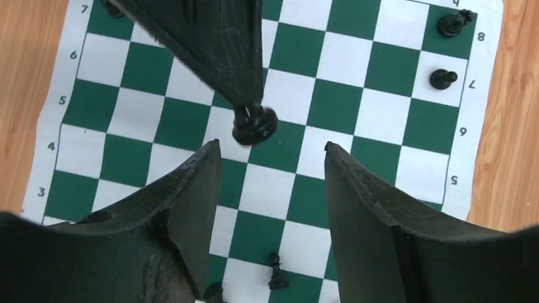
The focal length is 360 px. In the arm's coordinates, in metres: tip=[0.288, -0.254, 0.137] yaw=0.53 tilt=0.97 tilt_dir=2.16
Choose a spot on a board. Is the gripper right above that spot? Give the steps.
Board: pixel (356, 47)
Going straight down, the gripper lands at: (286, 143)
Error right in the image: about 0.052 m
Error up in the image: about 0.074 m
Image right, in the arm's axes = (cos(yaw), sin(yaw)) = (cos(0.53), sin(0.53)) = (0.863, 0.506)
Image up, in the arm's axes = (-sin(yaw), cos(yaw)) = (-0.506, 0.863)
Move = error right * image right + error up * image up = 0.052 * (0.863, 0.506) + 0.074 * (-0.506, 0.863) = (0.007, 0.090) m
Target = tip + move = (0.288, -0.254) + (0.007, 0.090) = (0.295, -0.164) m
Length of the move = sqrt(0.007^2 + 0.090^2) = 0.090 m
Lined up (within 0.02 m)? 0.090 >= 0.02, so no
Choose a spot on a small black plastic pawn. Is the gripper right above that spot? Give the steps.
Small black plastic pawn: pixel (278, 282)
Going straight down, the gripper lands at: (286, 143)
Error right in the image: about -0.005 m
Error up in the image: about -0.101 m
Image right, in the arm's axes = (cos(yaw), sin(yaw)) = (cos(0.53), sin(0.53)) = (0.863, 0.506)
Image up, in the arm's axes = (-sin(yaw), cos(yaw)) = (-0.506, 0.863)
Move = error right * image right + error up * image up = -0.005 * (0.863, 0.506) + (-0.101) * (-0.506, 0.863) = (0.047, -0.090) m
Target = tip + move = (0.288, -0.254) + (0.047, -0.090) = (0.335, -0.344) m
Length of the move = sqrt(0.047^2 + (-0.090)^2) = 0.102 m
Lined up (within 0.02 m)? 0.102 >= 0.02, so no
